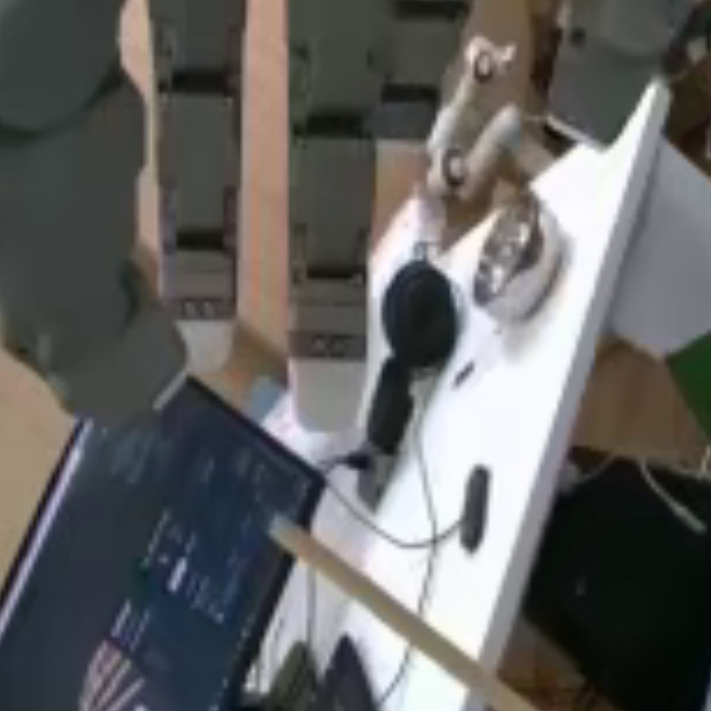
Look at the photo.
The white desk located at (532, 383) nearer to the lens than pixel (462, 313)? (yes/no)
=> Yes.
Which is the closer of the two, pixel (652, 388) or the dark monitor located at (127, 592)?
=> Looks like the dark monitor located at (127, 592).
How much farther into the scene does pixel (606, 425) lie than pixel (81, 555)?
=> 1025 millimeters more distance.
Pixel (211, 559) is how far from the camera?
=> About 827 millimeters.
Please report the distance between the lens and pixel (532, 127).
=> Close to 2779 millimeters.
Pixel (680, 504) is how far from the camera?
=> Somewhere near 748 millimeters.
